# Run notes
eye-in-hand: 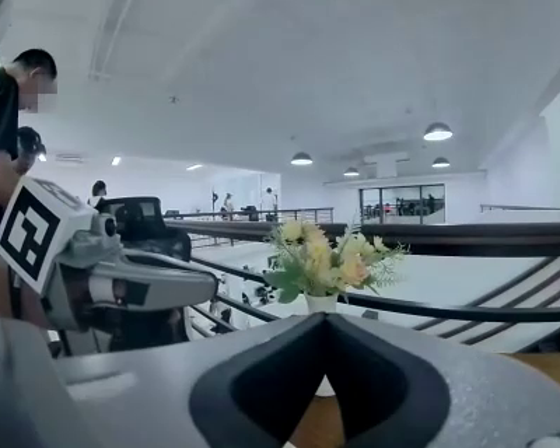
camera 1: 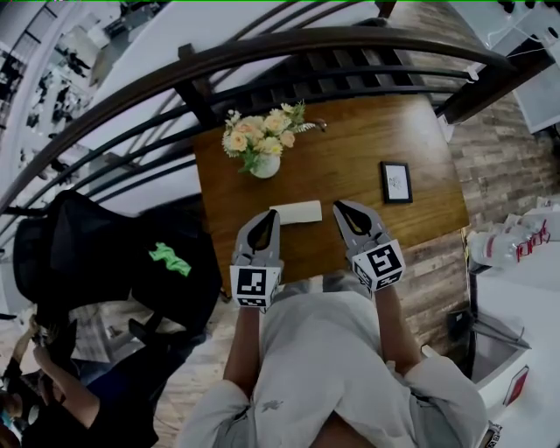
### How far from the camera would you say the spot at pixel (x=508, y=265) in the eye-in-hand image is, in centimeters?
109.4 centimetres

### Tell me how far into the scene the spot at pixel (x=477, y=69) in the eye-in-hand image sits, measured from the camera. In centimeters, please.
180.1 centimetres

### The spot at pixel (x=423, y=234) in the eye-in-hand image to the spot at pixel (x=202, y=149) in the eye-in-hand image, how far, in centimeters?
490.1 centimetres

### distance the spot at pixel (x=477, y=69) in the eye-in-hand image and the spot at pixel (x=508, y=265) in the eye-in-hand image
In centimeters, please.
300.4 centimetres

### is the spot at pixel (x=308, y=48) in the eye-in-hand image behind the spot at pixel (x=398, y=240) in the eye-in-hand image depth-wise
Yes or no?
Yes

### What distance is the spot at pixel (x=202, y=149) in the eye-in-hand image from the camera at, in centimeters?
454.2 centimetres

